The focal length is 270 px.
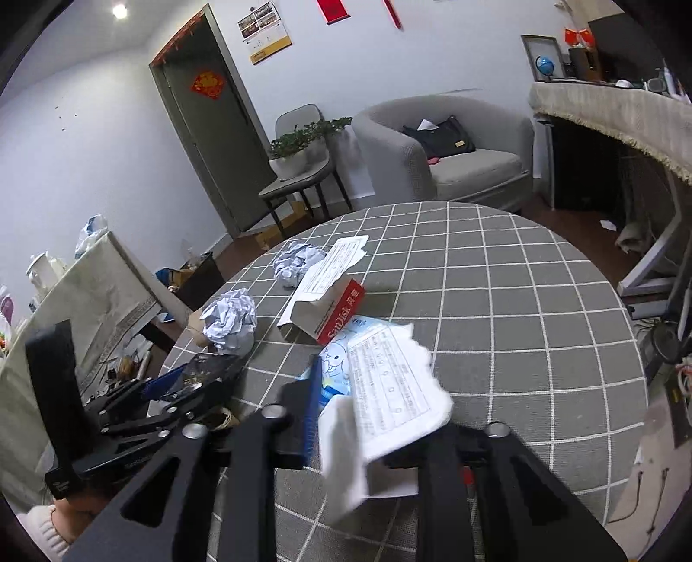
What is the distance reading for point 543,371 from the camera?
0.416ft

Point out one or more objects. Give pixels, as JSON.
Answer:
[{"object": "torn white carton", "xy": [379, 414]}, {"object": "cloth-covered table", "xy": [87, 294]}]

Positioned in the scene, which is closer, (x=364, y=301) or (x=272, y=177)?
(x=364, y=301)

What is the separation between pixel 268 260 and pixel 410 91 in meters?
1.402

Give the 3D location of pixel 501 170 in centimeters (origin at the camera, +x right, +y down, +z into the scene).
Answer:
(61.0, -47.1, 82.8)

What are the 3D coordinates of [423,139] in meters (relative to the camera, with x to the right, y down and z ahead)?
(0.386, -0.748, 1.113)

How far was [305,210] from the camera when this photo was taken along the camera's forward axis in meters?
1.813

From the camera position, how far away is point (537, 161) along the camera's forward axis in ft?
3.468

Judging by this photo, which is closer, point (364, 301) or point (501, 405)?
point (501, 405)

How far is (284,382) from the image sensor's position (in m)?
0.199

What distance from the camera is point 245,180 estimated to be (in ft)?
7.743

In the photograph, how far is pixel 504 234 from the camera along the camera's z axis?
24.3 cm

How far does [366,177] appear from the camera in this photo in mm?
1609

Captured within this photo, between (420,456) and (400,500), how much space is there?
0.259 ft

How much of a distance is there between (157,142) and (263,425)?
8.183 feet

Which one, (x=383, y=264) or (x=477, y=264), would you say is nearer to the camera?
(x=477, y=264)

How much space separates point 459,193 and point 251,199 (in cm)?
218.9

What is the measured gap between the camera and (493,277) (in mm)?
204
